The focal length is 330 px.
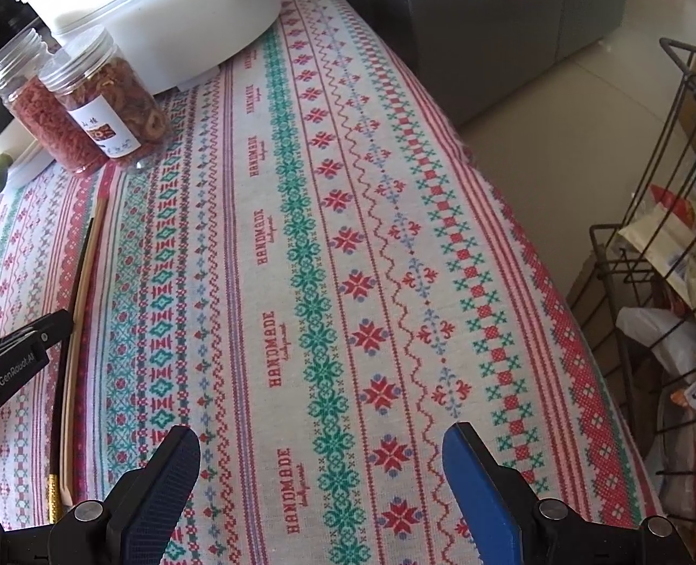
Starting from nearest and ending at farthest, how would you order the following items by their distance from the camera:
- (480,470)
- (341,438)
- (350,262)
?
(480,470), (341,438), (350,262)

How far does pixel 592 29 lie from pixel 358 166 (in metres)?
1.017

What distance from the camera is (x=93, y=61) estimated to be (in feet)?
0.645

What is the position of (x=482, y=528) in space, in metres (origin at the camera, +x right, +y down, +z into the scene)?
(0.033, 0.057, 0.076)

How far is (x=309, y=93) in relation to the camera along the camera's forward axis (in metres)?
0.293

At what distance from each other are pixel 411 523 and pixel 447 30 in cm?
55.3

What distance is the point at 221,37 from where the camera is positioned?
0.978 ft

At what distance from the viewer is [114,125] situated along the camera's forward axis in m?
0.240

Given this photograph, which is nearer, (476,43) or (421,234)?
(421,234)

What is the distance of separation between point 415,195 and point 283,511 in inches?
7.26

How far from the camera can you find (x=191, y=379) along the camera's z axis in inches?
7.78

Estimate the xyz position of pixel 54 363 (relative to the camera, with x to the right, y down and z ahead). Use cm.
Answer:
(-20.8, 5.3, 21.9)

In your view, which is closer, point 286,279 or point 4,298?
point 286,279

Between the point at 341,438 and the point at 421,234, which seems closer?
the point at 341,438

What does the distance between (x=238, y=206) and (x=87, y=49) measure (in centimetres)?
16.1

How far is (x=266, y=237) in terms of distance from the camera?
23.3 cm

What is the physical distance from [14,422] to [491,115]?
849 millimetres

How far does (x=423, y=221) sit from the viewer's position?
219 mm

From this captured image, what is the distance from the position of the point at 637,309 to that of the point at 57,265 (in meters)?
0.457

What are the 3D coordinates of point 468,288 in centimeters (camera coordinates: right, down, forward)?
(6.1, 0.2, 19.5)

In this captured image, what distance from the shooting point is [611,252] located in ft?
0.979

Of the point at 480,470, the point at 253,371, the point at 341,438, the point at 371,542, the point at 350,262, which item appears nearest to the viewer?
the point at 480,470

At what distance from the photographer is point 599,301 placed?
0.989 feet
